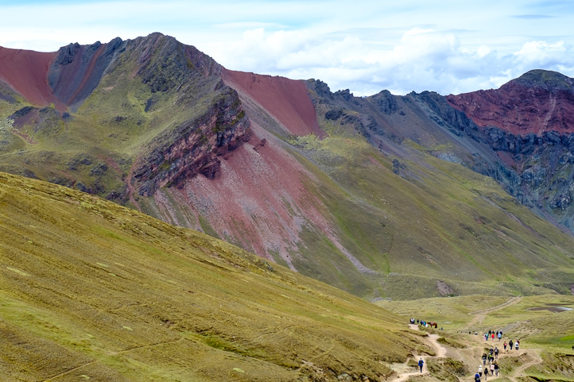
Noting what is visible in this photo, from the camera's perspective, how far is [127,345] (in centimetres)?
7631

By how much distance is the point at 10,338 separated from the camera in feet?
218

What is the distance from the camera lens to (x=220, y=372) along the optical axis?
256 feet

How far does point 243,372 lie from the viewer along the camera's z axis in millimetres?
80184

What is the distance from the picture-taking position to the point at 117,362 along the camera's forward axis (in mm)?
70515

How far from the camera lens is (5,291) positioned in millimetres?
77234

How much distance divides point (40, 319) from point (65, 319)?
3.71 metres

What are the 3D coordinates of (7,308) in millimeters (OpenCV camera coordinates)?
(-28965, 12219, 72262)

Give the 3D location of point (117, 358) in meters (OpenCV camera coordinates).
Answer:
(-17.15, 16.90, 71.43)

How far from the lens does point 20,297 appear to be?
7697cm

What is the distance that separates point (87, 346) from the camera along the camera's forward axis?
71421 mm

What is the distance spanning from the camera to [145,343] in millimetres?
78585

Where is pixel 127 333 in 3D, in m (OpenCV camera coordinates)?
(-17.89, 15.92, 79.30)
